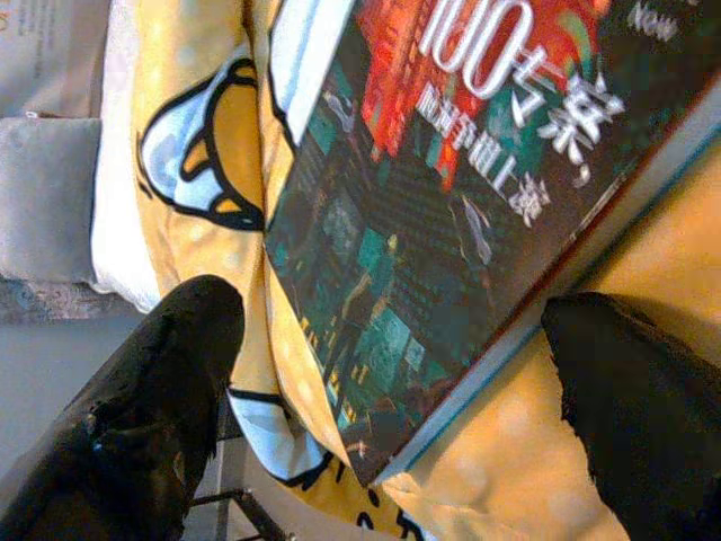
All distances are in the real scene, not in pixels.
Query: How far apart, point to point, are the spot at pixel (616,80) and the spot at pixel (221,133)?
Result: About 0.22 metres.
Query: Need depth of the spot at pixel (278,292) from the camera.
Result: About 0.24 metres.
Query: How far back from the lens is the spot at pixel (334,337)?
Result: About 0.18 metres.
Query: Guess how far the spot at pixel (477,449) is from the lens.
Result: About 0.13 metres.
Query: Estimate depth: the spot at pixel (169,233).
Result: About 0.28 metres.
